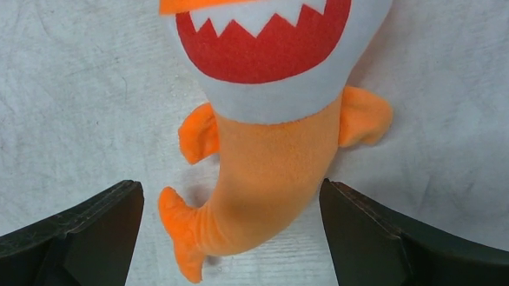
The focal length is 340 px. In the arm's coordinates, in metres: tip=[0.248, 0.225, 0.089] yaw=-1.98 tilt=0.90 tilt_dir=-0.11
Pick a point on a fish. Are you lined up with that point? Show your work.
Fish: pixel (271, 16)
Spot straight below the gripper: (246, 176)
Gap right in the image ≈ 0.022 m
Gap up in the image ≈ 0.068 m
Image right, in the arm's axes = (cos(yaw), sin(yaw)) = (cos(-1.98), sin(-1.98)) = (-0.398, -0.917)
Image up, in the arm's axes = (-sin(yaw), cos(yaw)) = (0.917, -0.398)
Move = gap right × image right + gap up × image up = 0.022 × (-0.398, -0.917) + 0.068 × (0.917, -0.398) = (0.054, -0.047) m
New position = tip + move = (0.248, 0.225) + (0.054, -0.047) = (0.302, 0.178) m
Length of the move = √(0.054² + (-0.047)²) = 0.072 m
Lined up (within 0.02 m)? 0.072 ≥ 0.02, so no
